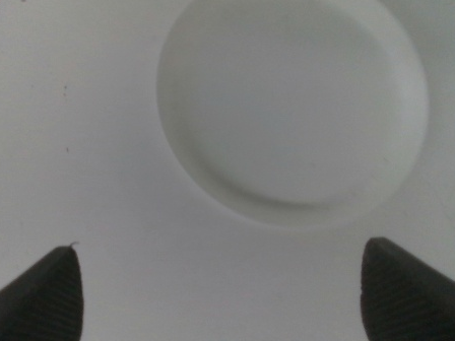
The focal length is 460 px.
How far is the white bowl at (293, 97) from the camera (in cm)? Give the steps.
Actual size ≈ 19.5 cm
Opposite edges: (157, 103), (428, 103)
Apparent size = 428 - 157 = 271 px
Depth = focal length × actual size / apparent size = 460 × 19.5 / 271 = 33.1 cm
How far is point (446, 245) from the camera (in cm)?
31.6
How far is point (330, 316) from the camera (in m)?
0.298
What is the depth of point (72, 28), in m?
0.333
